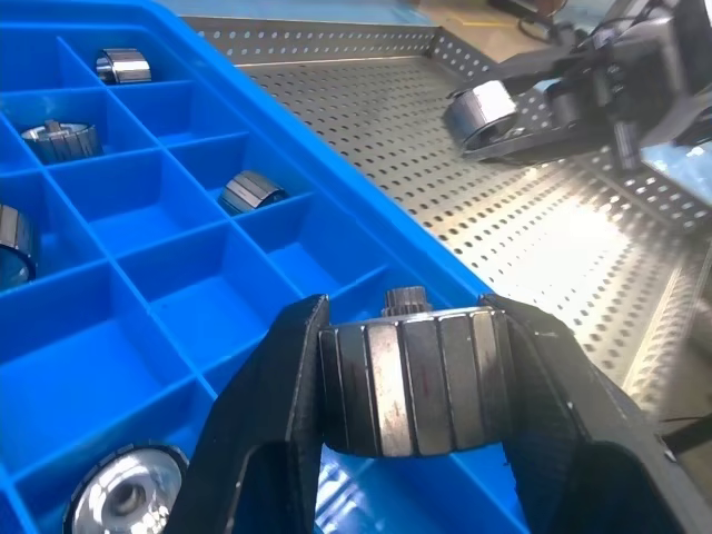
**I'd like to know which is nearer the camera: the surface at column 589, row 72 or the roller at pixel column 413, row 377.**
The roller at pixel column 413, row 377.

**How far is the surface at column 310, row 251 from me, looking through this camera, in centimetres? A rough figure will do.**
Around 24 cm.

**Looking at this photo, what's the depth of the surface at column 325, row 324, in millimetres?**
Around 96 mm.

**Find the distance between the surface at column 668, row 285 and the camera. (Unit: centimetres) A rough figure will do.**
Around 38 cm.

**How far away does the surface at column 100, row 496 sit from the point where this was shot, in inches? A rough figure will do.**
Around 5 in.

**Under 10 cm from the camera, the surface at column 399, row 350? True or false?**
True.

